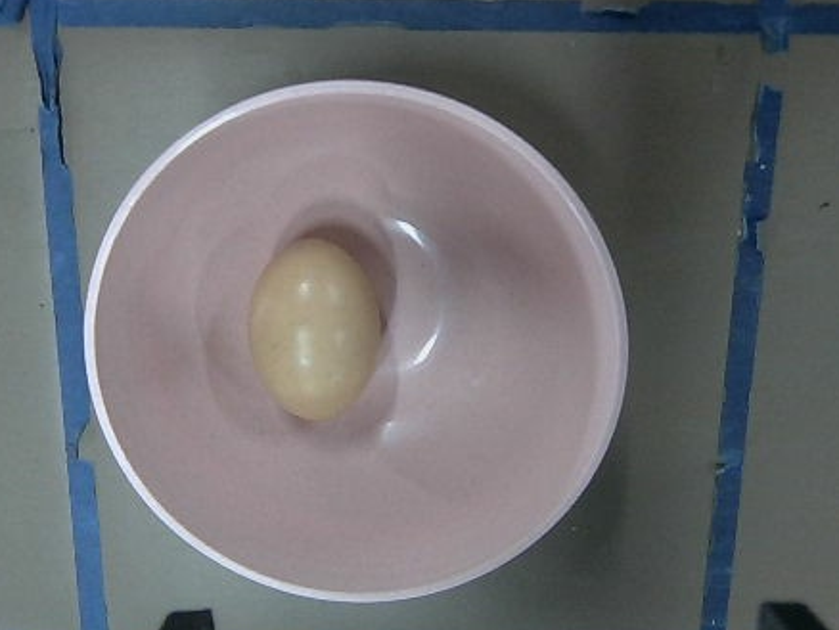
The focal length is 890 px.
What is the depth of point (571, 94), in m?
0.29
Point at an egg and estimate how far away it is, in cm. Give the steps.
Position in the image: (315, 315)
Opposite edges: (290, 413), (338, 245)
Size in the image = sqrt((338 - 290)^2 + (413 - 245)^2) = 175 px
Real size: about 5.6 cm
Distance = focal length * real size / size in the image = 890 * 5.6 / 175 = 28.5 cm
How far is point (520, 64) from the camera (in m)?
0.29
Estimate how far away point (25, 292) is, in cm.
31.2
